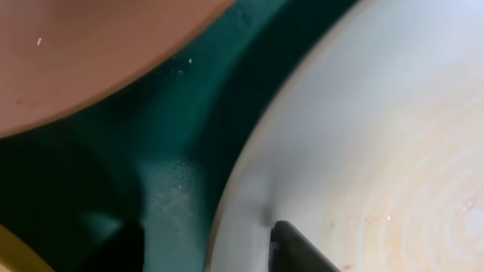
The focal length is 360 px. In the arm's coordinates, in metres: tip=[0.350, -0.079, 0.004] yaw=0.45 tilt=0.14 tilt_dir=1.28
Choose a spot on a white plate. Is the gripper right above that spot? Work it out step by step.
White plate: at (399, 155)
Spot straight below the gripper: (201, 221)
Error right in the picture: about 0.057 m
Error up in the picture: about 0.018 m
Picture right, in the arm's axes = (cos(yaw), sin(yaw)) = (cos(0.45), sin(0.45)) = (0.900, 0.435)
Picture up, in the arm's axes = (-sin(yaw), cos(yaw)) = (-0.435, 0.900)
Move = error right * picture right + error up * picture up = 0.057 * (0.900, 0.435) + 0.018 * (-0.435, 0.900) = (0.043, 0.041) m
Goal = tip + move = (0.350, -0.079) + (0.043, 0.041) = (0.393, -0.038) m
Distance to move = sqrt(0.043^2 + 0.041^2) = 0.059 m
Lined up (within 0.02 m)? 0.059 >= 0.02, so no
